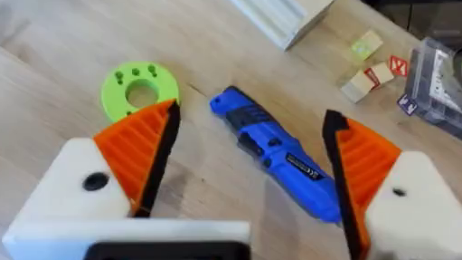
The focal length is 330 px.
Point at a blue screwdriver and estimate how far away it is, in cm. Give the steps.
Pixel: (278, 165)
Opposite edges: (265, 171), (297, 139)
Size in the image = √((297 - 265)² + (171 - 139)²) = 45 px
Actual size ≈ 5.4 cm
Distance = focal length · actual size / size in the image = 330 · 5.4 / 45 = 39.6 cm
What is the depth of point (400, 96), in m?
0.52
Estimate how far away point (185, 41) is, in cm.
45.1
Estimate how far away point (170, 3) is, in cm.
46.9
